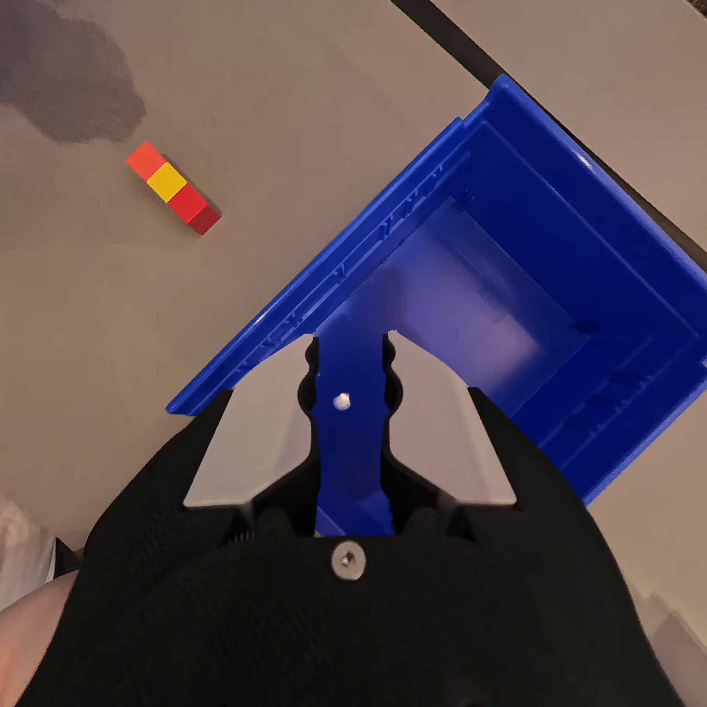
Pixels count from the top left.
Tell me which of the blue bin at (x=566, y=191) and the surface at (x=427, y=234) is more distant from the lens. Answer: The surface at (x=427, y=234)
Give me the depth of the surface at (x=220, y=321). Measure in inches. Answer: 10.9 in
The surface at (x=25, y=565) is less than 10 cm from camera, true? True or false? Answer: False
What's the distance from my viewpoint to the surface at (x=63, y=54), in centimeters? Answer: 27.4 cm
